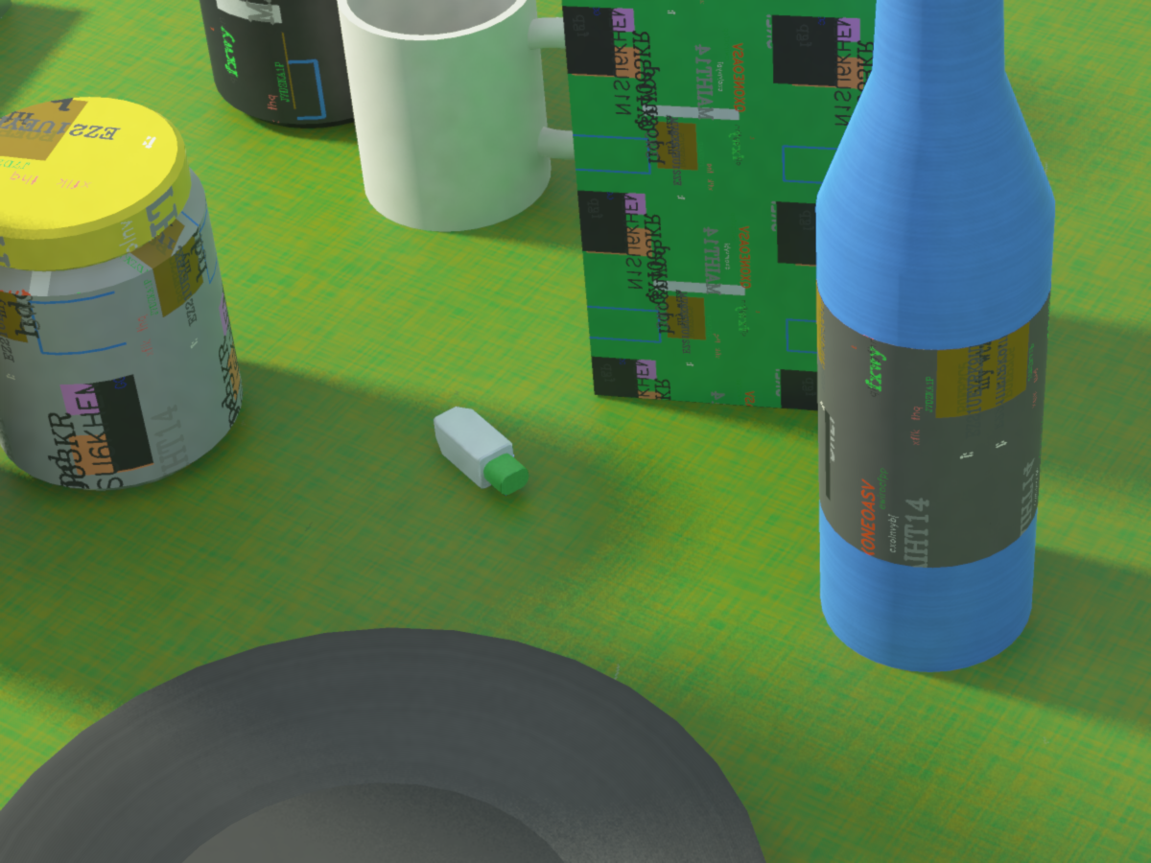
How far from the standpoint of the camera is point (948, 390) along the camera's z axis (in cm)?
67.1

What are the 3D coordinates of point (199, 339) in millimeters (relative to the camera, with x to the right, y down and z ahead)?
(-113, -28, 798)

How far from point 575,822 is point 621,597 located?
0.302ft

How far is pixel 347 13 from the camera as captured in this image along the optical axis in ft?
2.875

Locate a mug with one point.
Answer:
(451, 107)

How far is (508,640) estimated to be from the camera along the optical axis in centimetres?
73.2

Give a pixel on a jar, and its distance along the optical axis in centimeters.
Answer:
[107, 298], 76.7 centimeters

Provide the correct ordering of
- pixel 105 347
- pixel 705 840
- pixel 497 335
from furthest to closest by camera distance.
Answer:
pixel 497 335 > pixel 105 347 > pixel 705 840

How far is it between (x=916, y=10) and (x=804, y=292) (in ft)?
0.610

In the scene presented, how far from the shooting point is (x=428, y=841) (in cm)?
69.7

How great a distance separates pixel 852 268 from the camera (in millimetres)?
658

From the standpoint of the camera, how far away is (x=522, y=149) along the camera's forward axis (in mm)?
902

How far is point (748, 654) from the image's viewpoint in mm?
747

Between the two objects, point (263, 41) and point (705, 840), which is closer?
point (705, 840)

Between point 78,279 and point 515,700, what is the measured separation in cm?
17.8

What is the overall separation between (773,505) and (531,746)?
12.5 cm

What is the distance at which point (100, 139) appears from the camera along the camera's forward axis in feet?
2.581

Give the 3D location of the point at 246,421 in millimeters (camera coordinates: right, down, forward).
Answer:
(-104, -3, 840)

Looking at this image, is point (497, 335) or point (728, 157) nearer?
point (728, 157)
